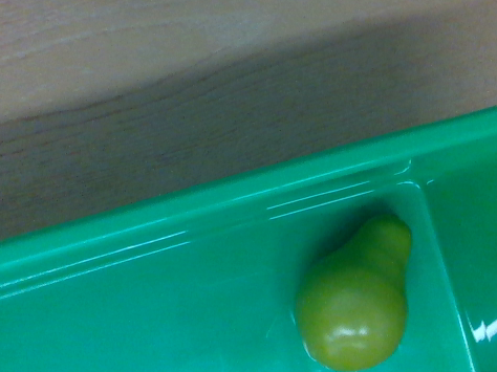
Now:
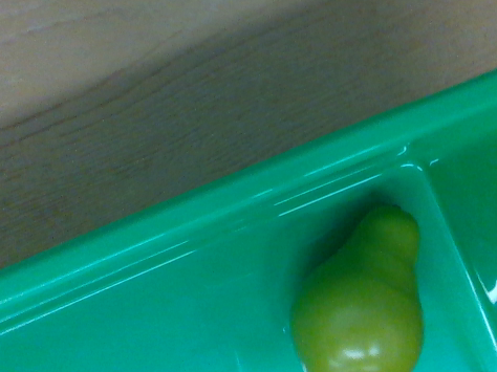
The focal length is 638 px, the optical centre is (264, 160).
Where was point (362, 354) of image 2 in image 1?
[353, 332]
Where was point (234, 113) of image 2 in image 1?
[266, 121]
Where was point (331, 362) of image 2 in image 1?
[327, 336]
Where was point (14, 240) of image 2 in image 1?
[67, 206]
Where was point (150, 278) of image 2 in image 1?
[179, 252]
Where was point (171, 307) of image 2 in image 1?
[193, 279]
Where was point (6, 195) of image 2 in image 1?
[66, 167]
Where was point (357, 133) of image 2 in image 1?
[373, 146]
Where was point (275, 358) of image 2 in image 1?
[276, 334]
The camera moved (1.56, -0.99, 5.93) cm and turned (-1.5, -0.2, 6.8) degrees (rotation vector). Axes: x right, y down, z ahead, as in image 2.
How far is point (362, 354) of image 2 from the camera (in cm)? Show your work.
Same point in image 1: (353, 332)
Lens distortion: small
With the camera's turn undone = (353, 332) rotated by (1.5, 0.2, -6.8) degrees = (373, 303)
Parallax in y = 303 - 354 = -51 px
Pixels from centre = 303 - 160 = 143 px
Depth = (focal length · move down - pixels from centre · move ahead) / parallax = (638 · (-0.99) - 143 · 5.93) / (-51) = (-631.62 - 847.99) / (-51) = -1479.61 / (-51) = 29.0 cm
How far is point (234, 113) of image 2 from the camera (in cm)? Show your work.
Same point in image 1: (266, 121)
Lens distortion: small
With the camera's turn undone = (266, 121) rotated by (1.5, 0.2, -6.8) degrees = (263, 104)
Parallax in x = 263 - 234 = 29 px
Pixels from centre = 263 - 264 = -1 px
Depth = (focal length · move right - pixels from centre · move ahead) / parallax = (638 · 1.56 - (-1) · 5.93) / 29 = (995.28 - (-5.93)) / 29 = 1001.21 / 29 = 34.5 cm
